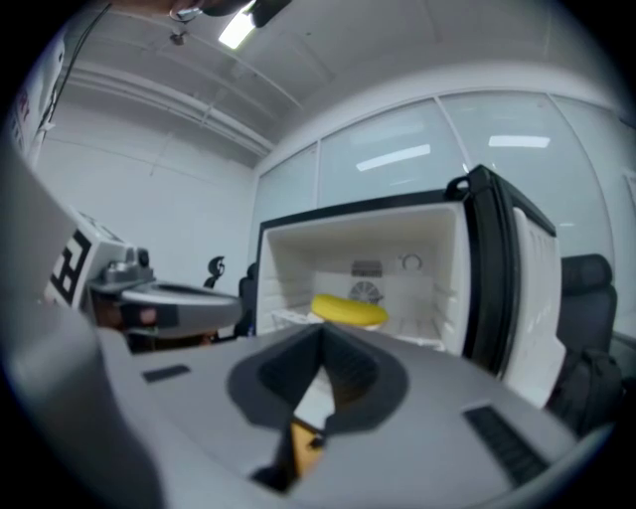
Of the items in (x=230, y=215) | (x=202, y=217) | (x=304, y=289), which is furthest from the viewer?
(x=230, y=215)

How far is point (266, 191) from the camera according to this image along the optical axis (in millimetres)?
1732

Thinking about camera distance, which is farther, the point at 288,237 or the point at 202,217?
the point at 202,217

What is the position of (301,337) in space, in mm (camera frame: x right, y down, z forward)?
(-10, 49, 77)

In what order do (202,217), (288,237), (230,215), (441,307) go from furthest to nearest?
(230,215) → (202,217) → (288,237) → (441,307)

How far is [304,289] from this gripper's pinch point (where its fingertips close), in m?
0.343

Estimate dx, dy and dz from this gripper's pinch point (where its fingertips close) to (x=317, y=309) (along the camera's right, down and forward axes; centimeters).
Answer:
(0.1, 6.6, 18.7)

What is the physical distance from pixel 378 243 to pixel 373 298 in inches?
5.72

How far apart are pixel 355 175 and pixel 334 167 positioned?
23.3cm

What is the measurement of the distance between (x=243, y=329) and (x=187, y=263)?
3.164ft

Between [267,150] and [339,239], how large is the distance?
7.552 feet

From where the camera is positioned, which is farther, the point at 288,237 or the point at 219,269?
the point at 219,269

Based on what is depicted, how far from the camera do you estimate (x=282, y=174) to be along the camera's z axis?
1587mm

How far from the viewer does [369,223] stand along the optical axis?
0.758ft

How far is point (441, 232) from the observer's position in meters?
0.202

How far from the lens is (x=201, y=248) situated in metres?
1.415

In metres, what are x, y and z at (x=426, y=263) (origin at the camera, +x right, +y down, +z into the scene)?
(0.256, 0.031, 0.316)

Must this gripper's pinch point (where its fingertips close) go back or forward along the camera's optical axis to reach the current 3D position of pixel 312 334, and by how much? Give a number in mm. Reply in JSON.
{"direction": "back", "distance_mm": 20}

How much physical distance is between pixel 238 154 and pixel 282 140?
72.3 cm

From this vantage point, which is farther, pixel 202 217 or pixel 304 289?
pixel 202 217

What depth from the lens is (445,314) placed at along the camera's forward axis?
0.175m

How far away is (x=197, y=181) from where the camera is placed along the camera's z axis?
4.627 ft

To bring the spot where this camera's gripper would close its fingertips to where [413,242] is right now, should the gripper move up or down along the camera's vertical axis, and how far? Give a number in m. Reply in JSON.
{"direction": "up", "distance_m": 0.074}

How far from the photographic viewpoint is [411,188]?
77.5 centimetres

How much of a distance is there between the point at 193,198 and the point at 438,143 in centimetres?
232.4

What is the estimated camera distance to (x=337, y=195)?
109.3 cm

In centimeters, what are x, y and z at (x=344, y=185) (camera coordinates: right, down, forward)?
(18.2, -49.6, 106.8)
